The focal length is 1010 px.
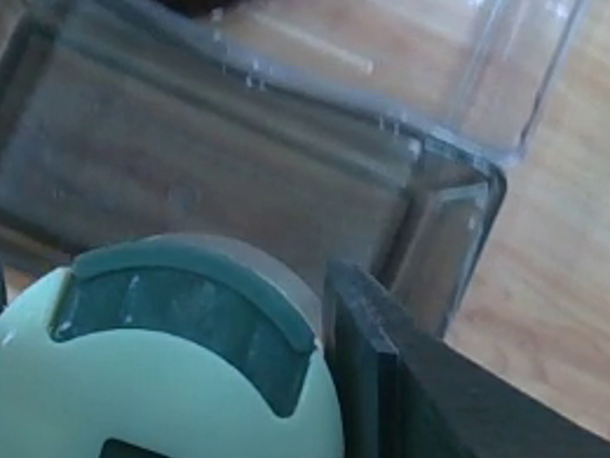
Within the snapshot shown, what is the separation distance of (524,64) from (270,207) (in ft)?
0.32

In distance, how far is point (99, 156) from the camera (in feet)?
1.08

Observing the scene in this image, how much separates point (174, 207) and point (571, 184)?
13.3 centimetres

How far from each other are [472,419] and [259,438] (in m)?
0.04

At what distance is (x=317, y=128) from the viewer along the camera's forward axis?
0.34 metres

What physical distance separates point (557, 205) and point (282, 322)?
0.24m

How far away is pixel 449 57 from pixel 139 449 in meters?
0.25

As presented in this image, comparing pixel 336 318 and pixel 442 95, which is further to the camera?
pixel 442 95

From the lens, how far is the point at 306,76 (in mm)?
337

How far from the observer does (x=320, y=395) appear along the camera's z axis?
12.4 cm

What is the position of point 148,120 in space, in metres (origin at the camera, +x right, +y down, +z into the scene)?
(-0.052, -0.036, 0.331)

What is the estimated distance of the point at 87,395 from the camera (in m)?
0.12

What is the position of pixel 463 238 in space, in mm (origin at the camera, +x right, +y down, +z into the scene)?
(43, 2, 287)

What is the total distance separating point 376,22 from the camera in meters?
0.34

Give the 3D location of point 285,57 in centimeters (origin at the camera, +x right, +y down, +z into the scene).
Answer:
(-0.7, -5.8, 33.6)

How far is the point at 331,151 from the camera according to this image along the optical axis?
0.34m

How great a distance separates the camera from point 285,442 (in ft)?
0.40

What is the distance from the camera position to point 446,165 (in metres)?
0.29

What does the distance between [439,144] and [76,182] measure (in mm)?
123
